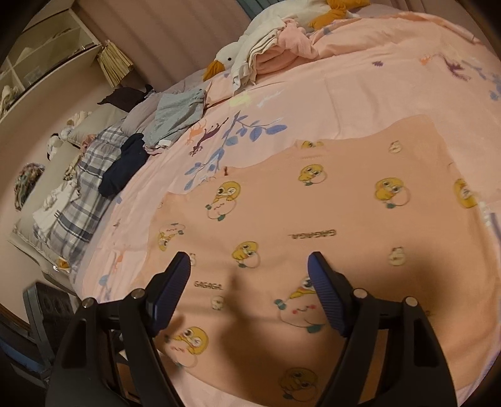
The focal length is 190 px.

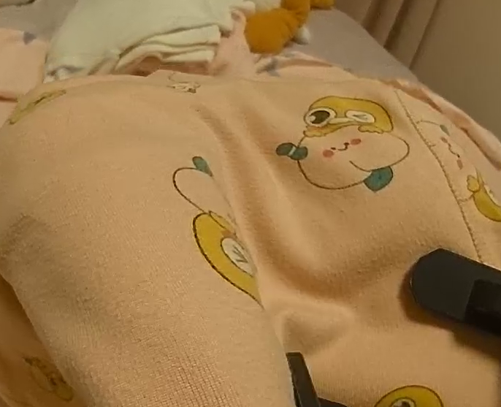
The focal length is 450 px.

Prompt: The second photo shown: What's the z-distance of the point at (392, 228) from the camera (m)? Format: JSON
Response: {"estimate_m": 0.139}

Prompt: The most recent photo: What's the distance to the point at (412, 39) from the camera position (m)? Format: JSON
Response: {"estimate_m": 1.632}

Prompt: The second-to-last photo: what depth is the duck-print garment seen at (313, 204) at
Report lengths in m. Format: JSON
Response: {"estimate_m": 0.158}

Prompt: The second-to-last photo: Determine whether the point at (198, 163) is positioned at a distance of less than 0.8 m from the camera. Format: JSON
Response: {"estimate": true}

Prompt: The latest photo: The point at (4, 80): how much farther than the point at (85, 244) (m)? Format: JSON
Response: {"estimate_m": 0.426}

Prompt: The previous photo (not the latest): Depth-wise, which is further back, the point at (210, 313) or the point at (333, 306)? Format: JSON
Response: {"estimate": "point at (210, 313)"}

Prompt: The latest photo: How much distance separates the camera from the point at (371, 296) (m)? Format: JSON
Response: {"estimate_m": 0.132}

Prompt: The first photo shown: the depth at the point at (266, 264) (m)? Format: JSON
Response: {"estimate_m": 0.146}

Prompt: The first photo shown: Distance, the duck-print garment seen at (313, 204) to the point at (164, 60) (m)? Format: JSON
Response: {"estimate_m": 1.682}

